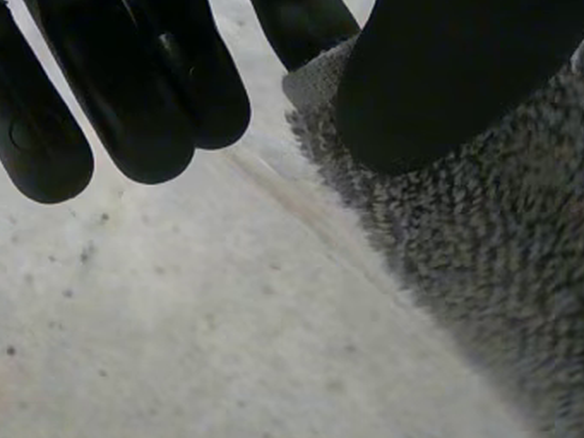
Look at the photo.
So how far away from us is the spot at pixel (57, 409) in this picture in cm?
Around 52.6 cm.
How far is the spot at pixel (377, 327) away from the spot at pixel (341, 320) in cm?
Looks like 2.9 cm.
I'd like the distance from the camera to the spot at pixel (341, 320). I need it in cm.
Its depth is about 55.3 cm.
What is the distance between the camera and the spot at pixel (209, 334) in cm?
The camera is 55.2 cm from the spot at pixel (209, 334).
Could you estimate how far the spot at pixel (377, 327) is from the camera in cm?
Somewhere near 54.9 cm.
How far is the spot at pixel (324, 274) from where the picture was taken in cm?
I'd estimate 57.4 cm.
